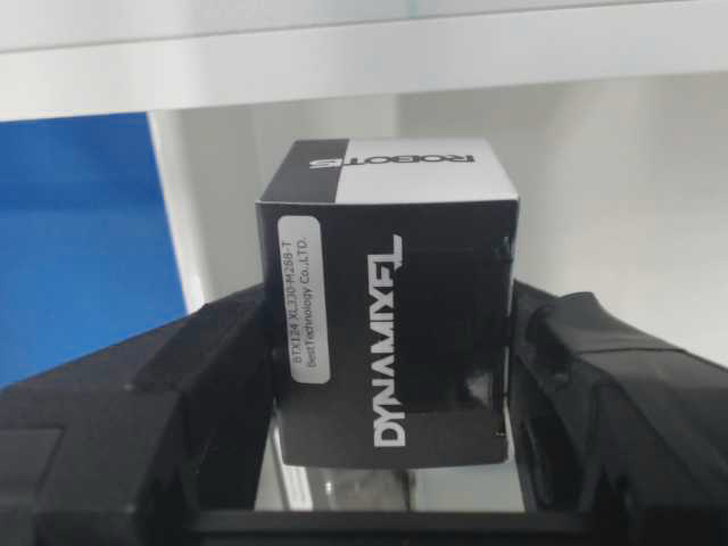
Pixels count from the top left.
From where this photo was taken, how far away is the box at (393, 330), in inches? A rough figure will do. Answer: Roughly 5 in.
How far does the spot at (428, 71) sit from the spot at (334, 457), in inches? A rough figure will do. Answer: The distance is about 3 in.
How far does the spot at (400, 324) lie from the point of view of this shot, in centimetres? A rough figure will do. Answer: 12 cm from the camera.
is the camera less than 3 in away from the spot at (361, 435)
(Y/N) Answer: N
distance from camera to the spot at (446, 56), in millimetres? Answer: Somewhere near 160 mm.
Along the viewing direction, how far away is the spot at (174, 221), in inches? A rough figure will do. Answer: The spot at (174, 221) sits about 9 in away.
